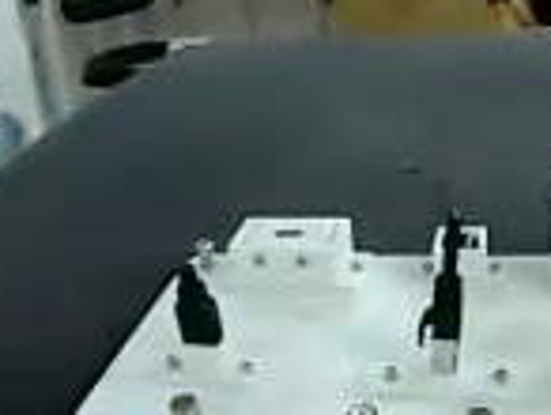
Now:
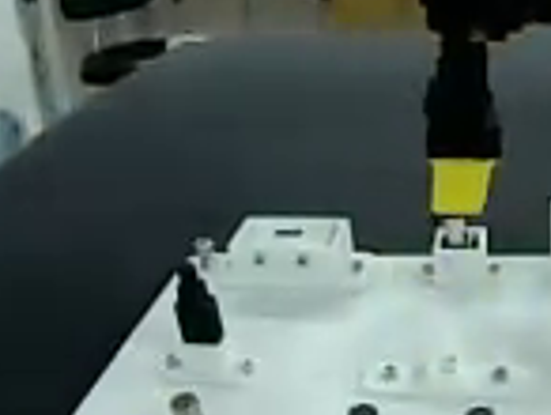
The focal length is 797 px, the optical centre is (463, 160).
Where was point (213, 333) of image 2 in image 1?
[213, 335]
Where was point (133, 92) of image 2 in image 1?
[135, 95]
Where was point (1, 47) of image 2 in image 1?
[3, 49]
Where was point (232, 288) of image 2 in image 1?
[232, 289]
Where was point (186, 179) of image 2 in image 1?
[187, 181]
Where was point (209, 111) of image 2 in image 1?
[210, 113]
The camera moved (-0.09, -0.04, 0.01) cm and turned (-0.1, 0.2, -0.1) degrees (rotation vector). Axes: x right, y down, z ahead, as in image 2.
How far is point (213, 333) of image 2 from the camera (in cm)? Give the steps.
In image 1: (213, 335)
Lens distortion: too large to triangulate
Depth by eye: about 27.9 cm
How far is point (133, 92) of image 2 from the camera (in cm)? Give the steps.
In image 1: (135, 95)
Lens distortion: too large to triangulate
Depth by eye: about 68.6 cm
